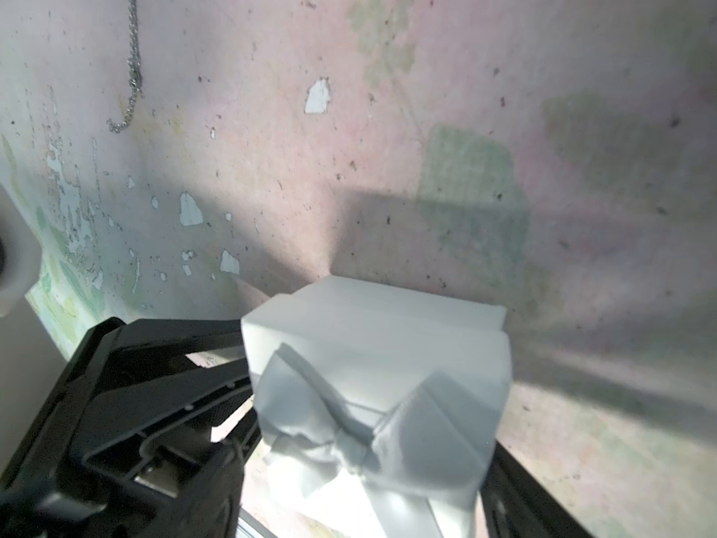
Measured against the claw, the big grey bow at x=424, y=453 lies right.
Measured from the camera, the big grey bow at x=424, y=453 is 7.5cm away.
